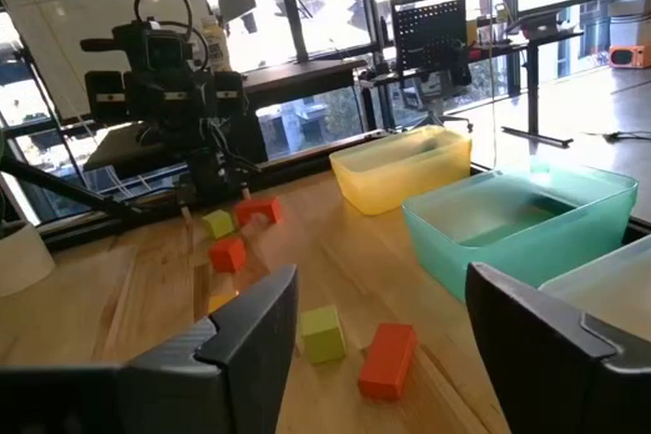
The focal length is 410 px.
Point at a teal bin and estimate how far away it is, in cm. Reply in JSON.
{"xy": [528, 236], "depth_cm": 32.2}
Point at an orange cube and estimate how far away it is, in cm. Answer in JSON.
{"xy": [253, 207], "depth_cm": 59.9}
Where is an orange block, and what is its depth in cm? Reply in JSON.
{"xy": [388, 358], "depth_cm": 29.8}
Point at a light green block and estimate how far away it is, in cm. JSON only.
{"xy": [322, 334], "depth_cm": 31.7}
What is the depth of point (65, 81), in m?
2.712
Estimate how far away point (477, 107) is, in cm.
406.9
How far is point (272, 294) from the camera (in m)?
0.085
